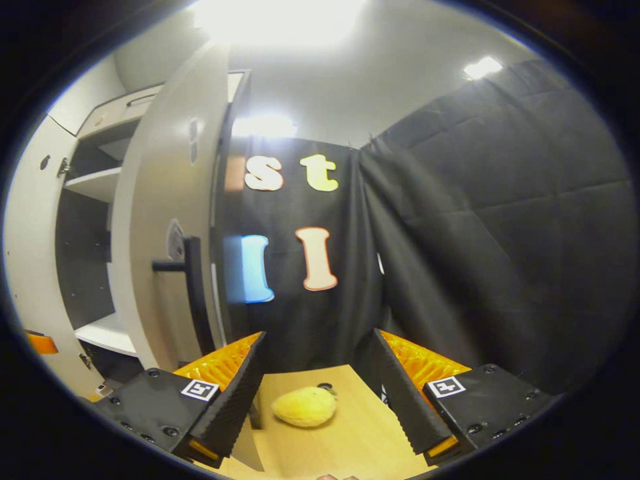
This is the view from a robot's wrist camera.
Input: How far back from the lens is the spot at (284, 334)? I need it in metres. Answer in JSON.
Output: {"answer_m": 0.756}
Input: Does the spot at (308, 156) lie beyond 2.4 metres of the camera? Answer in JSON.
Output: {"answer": false}
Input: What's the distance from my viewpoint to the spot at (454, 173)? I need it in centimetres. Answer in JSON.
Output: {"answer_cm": 58.7}
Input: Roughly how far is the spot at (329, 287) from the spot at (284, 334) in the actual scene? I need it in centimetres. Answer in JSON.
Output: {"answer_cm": 29.4}
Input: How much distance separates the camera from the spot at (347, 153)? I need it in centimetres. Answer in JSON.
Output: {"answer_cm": 124.5}
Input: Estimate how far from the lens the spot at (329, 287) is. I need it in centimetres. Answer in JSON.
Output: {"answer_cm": 88.5}
